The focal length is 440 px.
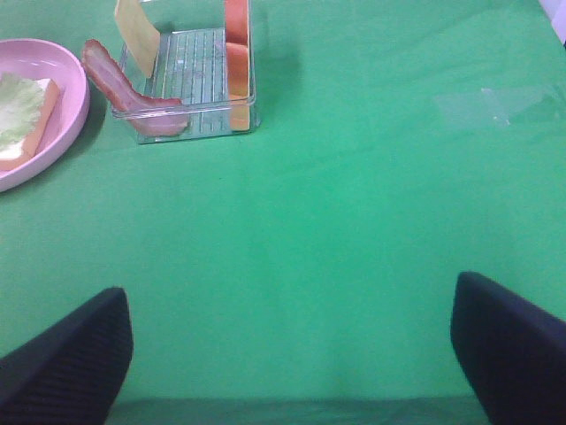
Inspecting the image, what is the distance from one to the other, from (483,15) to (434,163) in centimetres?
22.1

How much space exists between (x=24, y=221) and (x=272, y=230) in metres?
0.221

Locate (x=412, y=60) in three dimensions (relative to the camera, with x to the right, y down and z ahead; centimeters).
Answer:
(13.7, -14.3, 46.9)

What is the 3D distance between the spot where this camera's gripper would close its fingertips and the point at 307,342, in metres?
0.211

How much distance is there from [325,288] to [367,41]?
293mm

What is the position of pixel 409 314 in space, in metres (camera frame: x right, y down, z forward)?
(0.092, 0.086, 0.323)

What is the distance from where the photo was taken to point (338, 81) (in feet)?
1.512

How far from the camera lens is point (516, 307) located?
95 mm

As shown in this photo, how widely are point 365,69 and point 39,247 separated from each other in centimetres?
35.4

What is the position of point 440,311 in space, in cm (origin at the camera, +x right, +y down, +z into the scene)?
(11.4, 8.3, 32.3)

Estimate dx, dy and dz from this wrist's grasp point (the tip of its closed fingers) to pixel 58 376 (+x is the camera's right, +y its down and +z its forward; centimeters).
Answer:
(-4.3, 0.3, -3.5)

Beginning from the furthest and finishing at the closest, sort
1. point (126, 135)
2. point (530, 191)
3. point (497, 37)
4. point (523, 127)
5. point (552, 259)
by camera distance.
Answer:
point (497, 37) > point (126, 135) > point (523, 127) > point (530, 191) > point (552, 259)

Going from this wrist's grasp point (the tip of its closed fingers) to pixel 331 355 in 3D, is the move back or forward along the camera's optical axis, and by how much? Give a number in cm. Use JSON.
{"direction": "forward", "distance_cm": 19.1}

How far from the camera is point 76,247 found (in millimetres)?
376

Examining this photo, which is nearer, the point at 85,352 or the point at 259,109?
the point at 85,352

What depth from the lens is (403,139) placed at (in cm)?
41.2

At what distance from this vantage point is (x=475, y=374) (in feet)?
0.358

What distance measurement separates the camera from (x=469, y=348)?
11.1 centimetres

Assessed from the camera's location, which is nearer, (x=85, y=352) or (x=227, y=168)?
(x=85, y=352)

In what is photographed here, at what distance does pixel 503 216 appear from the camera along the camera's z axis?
1.183 ft

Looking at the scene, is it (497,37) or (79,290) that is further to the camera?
(497,37)

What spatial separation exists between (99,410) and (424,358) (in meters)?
0.255

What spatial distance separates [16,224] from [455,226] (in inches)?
14.79

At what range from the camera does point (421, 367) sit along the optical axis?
11.93 inches

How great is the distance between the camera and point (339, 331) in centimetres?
32.0

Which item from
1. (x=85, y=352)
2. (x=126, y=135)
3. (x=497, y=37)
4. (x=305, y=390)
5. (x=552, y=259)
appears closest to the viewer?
(x=85, y=352)

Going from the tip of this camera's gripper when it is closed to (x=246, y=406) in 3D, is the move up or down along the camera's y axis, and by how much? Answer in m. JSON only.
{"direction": "down", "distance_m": 0.109}
